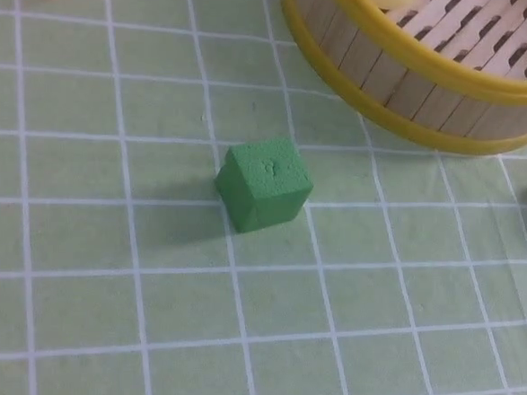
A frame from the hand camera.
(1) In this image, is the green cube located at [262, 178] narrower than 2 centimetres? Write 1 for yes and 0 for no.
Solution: 0
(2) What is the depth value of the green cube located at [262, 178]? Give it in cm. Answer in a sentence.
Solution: Along the camera's viewing axis, the green cube located at [262, 178] is 41.0 centimetres out.
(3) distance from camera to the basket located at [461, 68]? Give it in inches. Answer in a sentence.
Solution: The distance between the lens and the basket located at [461, 68] is 18.0 inches.
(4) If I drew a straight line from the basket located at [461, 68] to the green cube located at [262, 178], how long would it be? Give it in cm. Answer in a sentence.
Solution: The real-world distance between the basket located at [461, 68] and the green cube located at [262, 178] is approximately 13.3 centimetres.
